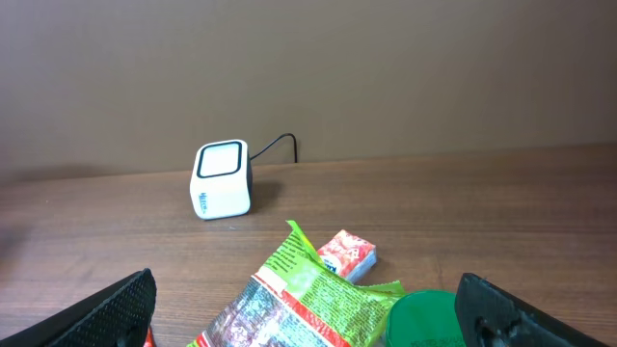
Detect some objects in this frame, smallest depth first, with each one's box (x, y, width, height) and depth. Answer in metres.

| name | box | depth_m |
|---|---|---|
| green plastic snack bag | [189, 221, 217, 126] | 0.262 |
| red and white box | [317, 229, 60, 54] | 0.335 |
| white cube device | [190, 140, 63, 80] | 0.475 |

